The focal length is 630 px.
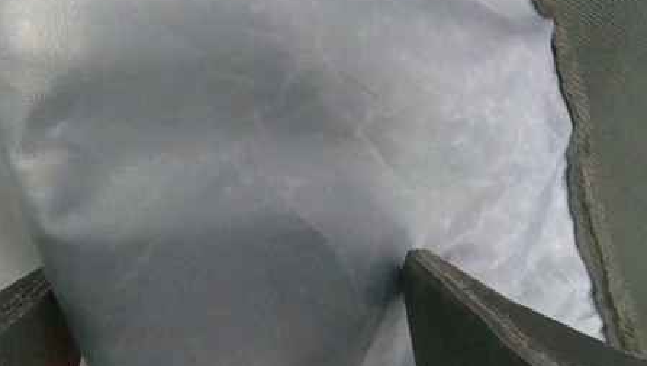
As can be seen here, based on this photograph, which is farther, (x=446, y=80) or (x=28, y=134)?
(x=446, y=80)

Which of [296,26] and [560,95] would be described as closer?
[296,26]

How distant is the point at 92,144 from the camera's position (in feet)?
0.352

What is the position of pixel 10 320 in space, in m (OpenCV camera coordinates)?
(-0.050, 0.022, 0.095)

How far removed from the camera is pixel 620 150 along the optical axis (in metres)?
0.192

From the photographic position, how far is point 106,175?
0.109m

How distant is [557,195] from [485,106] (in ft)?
0.138

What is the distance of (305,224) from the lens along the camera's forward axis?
5.00 inches

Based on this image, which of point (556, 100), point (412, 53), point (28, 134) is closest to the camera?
point (28, 134)

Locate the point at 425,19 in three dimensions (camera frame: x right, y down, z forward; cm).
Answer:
(2.2, -3.5, 14.0)

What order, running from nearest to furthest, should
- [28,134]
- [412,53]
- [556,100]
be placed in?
[28,134] → [412,53] → [556,100]

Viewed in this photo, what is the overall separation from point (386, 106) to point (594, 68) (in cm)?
8.1

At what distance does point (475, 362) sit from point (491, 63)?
7.5cm

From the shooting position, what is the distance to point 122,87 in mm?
107

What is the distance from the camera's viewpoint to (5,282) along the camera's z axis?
150 millimetres

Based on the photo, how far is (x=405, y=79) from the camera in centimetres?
13.7

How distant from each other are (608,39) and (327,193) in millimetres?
106

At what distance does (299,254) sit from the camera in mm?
127

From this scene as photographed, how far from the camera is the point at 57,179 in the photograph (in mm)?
105

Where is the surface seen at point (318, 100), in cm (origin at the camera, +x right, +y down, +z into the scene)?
(-0.1, -1.6, 12.6)

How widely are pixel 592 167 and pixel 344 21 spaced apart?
0.316ft

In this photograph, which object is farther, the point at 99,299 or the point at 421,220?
the point at 421,220

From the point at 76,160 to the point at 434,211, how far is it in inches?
3.15
